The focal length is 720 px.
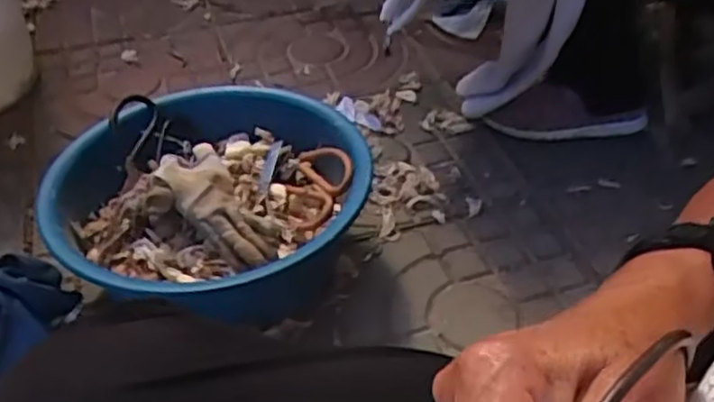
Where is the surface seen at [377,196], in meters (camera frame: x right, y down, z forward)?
(0.025, -0.005, 0.878)

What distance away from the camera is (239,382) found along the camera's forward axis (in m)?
0.289

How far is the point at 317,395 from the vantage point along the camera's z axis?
0.965 feet

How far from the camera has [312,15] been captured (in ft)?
3.726

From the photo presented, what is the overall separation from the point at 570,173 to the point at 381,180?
22.8 cm

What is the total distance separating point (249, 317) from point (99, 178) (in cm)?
23.5

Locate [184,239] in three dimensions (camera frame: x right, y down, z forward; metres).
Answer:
(-0.177, 0.039, 0.739)

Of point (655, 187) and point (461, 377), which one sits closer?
point (461, 377)

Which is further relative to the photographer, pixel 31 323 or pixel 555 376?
pixel 31 323

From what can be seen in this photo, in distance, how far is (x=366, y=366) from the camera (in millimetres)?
318

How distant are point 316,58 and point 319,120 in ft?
0.966

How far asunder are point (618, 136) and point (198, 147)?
20.43 inches

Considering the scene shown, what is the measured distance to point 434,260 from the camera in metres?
0.806

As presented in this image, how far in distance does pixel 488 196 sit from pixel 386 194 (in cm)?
12.3

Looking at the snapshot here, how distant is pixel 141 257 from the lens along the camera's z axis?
28.47 inches

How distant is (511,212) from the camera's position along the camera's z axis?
0.854m

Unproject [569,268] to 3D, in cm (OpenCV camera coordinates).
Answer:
(23.2, 7.4, 78.9)

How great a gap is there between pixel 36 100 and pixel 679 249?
3.238 feet

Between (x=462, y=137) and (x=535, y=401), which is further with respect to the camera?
(x=462, y=137)

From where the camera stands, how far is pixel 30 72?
1072mm

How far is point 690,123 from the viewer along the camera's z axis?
35.92 inches

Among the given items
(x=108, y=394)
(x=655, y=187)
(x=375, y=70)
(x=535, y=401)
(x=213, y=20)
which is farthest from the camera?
(x=213, y=20)

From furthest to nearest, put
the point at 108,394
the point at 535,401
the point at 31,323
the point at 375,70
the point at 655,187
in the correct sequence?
the point at 375,70 > the point at 655,187 > the point at 31,323 > the point at 108,394 > the point at 535,401
